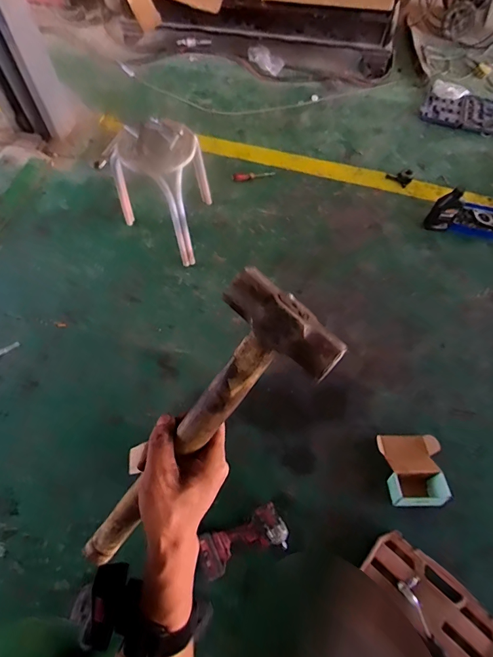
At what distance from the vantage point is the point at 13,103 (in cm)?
183.1

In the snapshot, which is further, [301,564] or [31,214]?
[31,214]

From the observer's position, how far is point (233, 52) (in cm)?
226.0

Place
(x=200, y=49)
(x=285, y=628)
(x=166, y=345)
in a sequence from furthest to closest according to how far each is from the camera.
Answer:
(x=200, y=49), (x=166, y=345), (x=285, y=628)

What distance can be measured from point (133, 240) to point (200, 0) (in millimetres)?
1379

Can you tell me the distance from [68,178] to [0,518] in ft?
4.844

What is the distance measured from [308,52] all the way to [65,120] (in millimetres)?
1382

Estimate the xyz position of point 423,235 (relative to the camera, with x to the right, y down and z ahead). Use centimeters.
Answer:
(77.7, -40.9, 166.6)

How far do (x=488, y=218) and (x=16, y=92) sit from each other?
2240 mm

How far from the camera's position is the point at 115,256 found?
66.59 inches

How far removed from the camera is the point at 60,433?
130.3 centimetres

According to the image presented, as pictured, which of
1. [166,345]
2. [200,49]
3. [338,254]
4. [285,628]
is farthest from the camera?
[200,49]

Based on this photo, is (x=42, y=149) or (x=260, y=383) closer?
(x=260, y=383)

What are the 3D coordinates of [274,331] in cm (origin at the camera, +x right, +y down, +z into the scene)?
(2.2, 0.2, 29.5)

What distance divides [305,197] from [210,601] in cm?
162.7

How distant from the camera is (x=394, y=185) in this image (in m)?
1.795

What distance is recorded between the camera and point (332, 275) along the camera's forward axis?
1.626m

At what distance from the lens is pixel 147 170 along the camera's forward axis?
1.344 m

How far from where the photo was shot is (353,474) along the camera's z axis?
1.277 m

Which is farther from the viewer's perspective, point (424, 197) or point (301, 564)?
point (424, 197)

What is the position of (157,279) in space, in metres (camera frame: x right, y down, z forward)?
(-0.385, -0.212, 1.651)

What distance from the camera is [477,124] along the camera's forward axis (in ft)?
6.478

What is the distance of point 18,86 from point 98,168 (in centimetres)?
48.4
